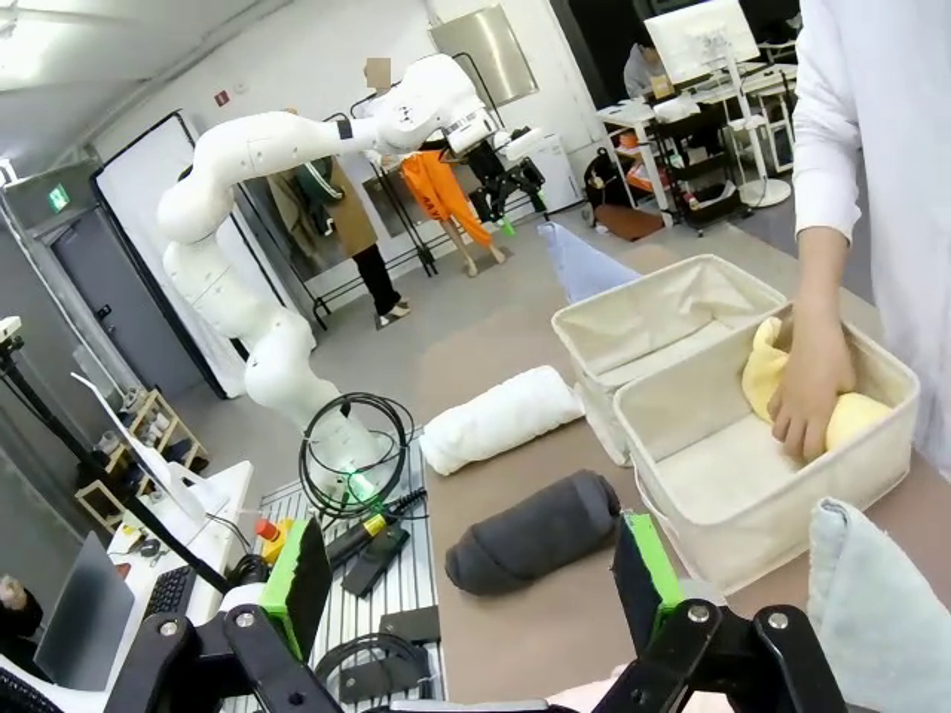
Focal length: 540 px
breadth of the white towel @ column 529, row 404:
0.087 metres
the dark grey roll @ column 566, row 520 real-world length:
0.212 metres
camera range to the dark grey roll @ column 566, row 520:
0.570 metres
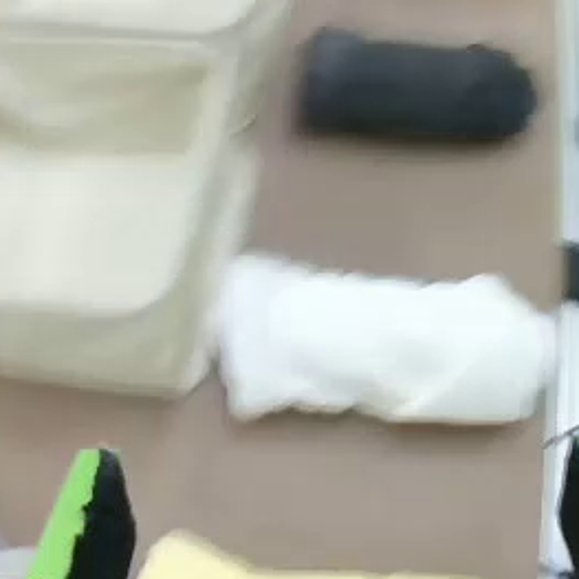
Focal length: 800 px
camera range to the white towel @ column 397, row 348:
0.522 metres
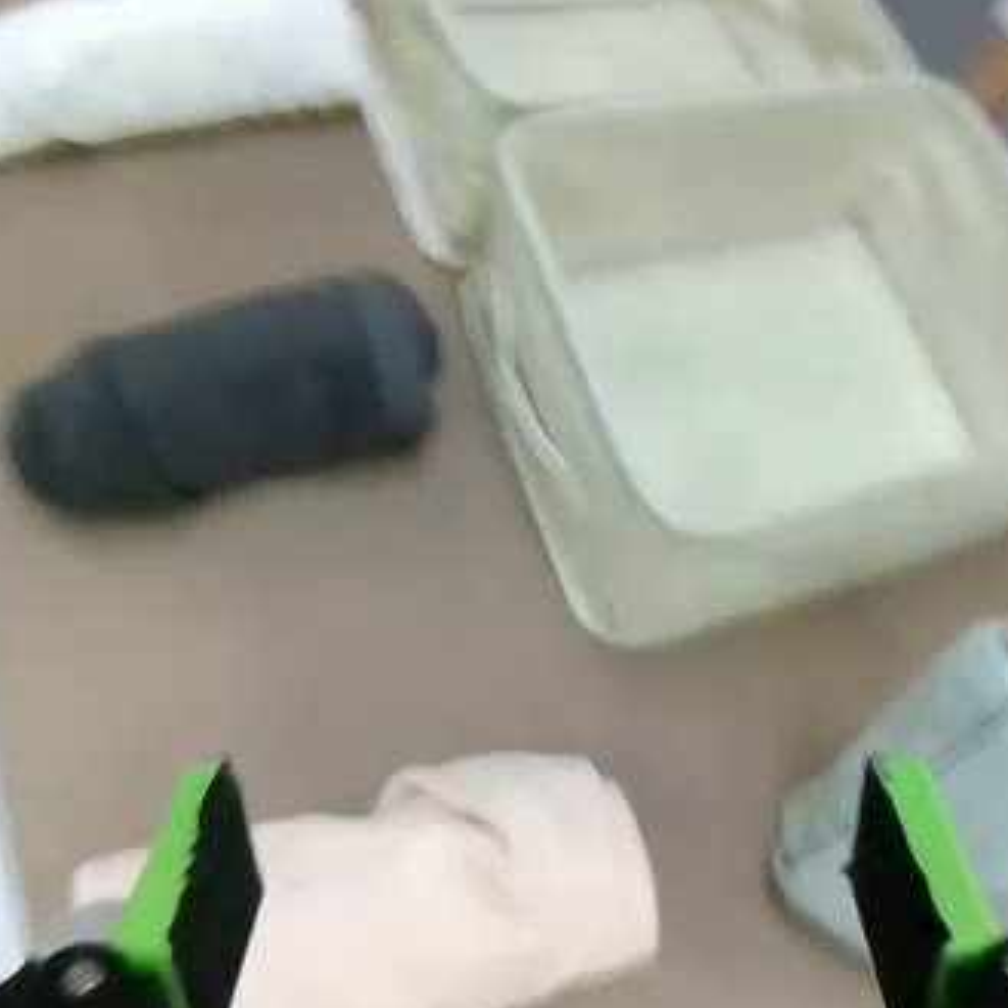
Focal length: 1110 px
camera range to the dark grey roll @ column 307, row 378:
0.503 metres
